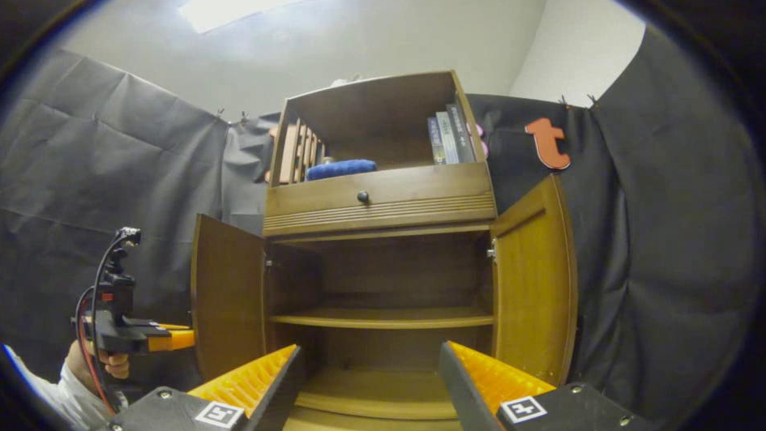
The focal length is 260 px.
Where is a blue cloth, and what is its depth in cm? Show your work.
Position in the image: (339, 170)
Endpoints: (305, 174), (375, 163)
Size in pixels = √((375 - 305)² + (174 - 163)²) = 71 px
Actual size ≈ 20.0 cm
Depth = focal length · actual size / size in pixels = 260 · 20.0 / 71 = 73.2 cm
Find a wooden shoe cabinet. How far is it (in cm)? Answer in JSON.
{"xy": [378, 202], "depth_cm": 61.0}
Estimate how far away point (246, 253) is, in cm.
58.1
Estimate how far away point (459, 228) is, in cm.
55.7
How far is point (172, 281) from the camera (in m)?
0.705
